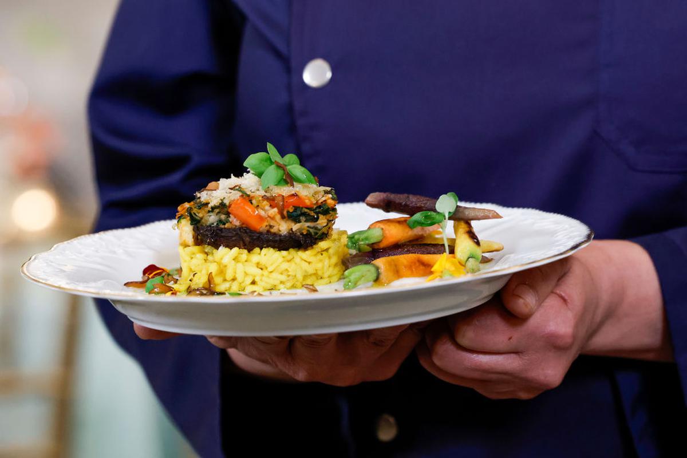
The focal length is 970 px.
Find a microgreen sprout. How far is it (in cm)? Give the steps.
Position in the image: (437, 216)
Edge pixels: (410, 228), (457, 197)
Apparent size = sqrt((457 - 410)^2 + (228 - 197)^2) = 56 px
Actual size: about 3.1 cm
Distance = focal length * actual size / apparent size = 970 * 3.1 / 56 = 53.7 cm
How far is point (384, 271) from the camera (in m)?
0.513
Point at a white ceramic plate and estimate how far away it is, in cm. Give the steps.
Position in the image: (297, 310)
Edge pixels: (25, 276), (590, 240)
Apparent size = sqrt((590 - 25)^2 + (276 - 240)^2) = 566 px
Actual size: about 26.4 cm
Distance = focal length * actual size / apparent size = 970 * 26.4 / 566 = 45.2 cm
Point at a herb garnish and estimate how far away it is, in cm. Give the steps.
Position in the image: (277, 168)
Edge pixels: (245, 160), (316, 181)
Apparent size = sqrt((316 - 245)^2 + (181 - 160)^2) = 74 px
Actual size: about 4.1 cm
Distance = focal length * actual size / apparent size = 970 * 4.1 / 74 = 53.7 cm
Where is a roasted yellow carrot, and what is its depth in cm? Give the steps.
Position in the image: (404, 267)
Edge pixels: (379, 272), (438, 259)
Apparent size = sqrt((438 - 379)^2 + (272 - 259)^2) = 60 px
Actual size: about 3.2 cm
Distance = focal length * actual size / apparent size = 970 * 3.2 / 60 = 51.7 cm
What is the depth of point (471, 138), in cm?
64.9
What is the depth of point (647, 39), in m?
0.610
